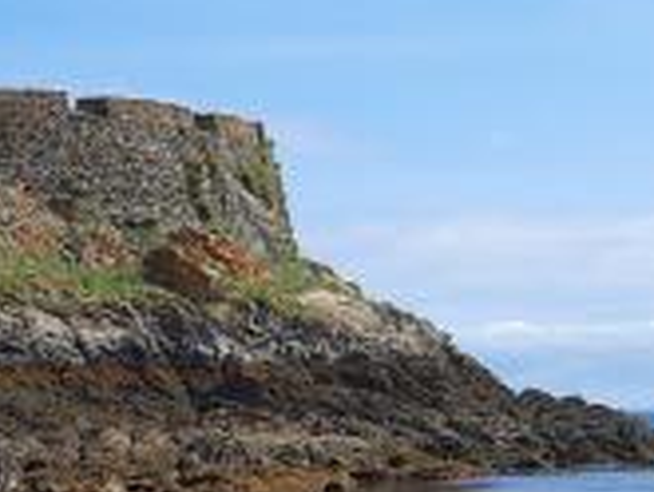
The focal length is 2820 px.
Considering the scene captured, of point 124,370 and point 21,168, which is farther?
point 21,168

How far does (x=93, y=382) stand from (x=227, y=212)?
51.2ft

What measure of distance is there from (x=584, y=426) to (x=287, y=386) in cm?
1387

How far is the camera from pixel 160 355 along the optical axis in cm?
5020

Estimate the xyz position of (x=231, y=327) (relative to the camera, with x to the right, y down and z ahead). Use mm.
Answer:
(-1768, 1512, 52496)

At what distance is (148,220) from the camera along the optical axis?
58680 millimetres

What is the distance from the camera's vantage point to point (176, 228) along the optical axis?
192 feet

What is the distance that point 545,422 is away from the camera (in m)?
61.9

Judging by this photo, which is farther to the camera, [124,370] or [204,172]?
[204,172]

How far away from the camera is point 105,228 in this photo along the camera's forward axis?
56576mm

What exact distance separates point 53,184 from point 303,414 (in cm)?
954

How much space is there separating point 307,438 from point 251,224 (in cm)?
1429

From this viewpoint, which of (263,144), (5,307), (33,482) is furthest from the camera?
(263,144)

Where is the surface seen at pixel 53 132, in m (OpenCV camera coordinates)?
(-5.70, -2.36, 58.65)

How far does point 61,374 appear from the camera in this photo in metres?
47.0

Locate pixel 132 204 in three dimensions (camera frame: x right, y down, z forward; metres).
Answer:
(-4.06, -0.87, 58.90)

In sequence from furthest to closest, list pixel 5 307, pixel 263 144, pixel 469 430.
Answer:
pixel 263 144 > pixel 469 430 > pixel 5 307

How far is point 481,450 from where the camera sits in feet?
183

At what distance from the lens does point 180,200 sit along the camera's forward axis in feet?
198

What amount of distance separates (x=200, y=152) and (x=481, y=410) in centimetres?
888

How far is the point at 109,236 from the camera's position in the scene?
5584 cm

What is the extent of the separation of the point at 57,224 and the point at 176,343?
5679 mm

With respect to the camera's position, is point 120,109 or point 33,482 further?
point 120,109
